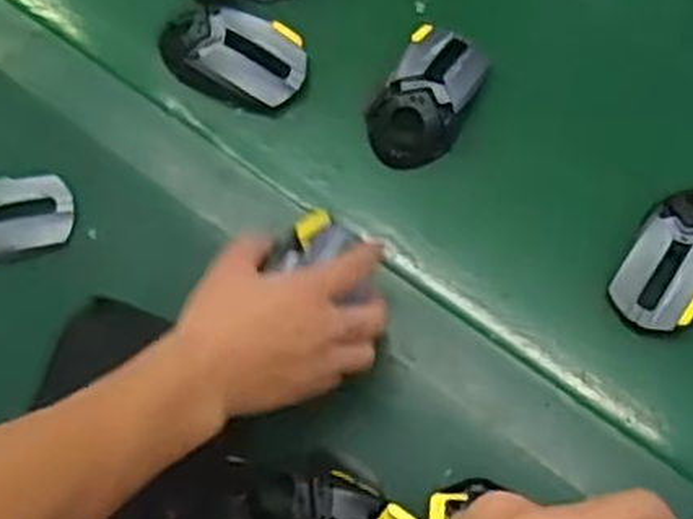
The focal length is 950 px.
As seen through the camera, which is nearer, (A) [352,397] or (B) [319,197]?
(A) [352,397]

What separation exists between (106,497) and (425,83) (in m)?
0.37

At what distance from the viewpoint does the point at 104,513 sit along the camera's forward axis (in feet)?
1.51

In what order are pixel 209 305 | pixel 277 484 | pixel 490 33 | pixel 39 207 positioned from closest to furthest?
pixel 209 305 < pixel 277 484 < pixel 39 207 < pixel 490 33

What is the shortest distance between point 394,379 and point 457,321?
0.196ft

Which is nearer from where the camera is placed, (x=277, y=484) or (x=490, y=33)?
(x=277, y=484)

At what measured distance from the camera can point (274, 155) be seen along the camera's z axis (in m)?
0.72

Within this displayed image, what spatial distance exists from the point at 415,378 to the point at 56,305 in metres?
0.26

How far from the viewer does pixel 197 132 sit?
728 mm

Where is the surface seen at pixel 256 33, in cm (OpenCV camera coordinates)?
(-6.6, -16.8, 71.6)

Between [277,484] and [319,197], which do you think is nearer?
[277,484]

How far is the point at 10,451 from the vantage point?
1.373 ft

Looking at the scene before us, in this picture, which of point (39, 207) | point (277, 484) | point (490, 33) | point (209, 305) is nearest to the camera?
point (209, 305)

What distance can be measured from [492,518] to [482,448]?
369 mm

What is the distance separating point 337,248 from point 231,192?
12.9 cm

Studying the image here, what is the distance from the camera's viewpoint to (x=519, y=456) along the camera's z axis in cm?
63.1

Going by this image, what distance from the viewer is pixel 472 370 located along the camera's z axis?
2.118 feet

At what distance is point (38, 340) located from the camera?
67.8cm

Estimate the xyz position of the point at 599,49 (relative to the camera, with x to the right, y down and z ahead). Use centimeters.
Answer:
(22.9, -19.0, 84.6)

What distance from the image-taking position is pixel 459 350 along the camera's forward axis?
25.53 inches

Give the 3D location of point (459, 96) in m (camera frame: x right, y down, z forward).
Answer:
(0.084, -0.119, 0.693)

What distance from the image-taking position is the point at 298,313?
56.7 centimetres

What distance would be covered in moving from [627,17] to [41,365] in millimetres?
564
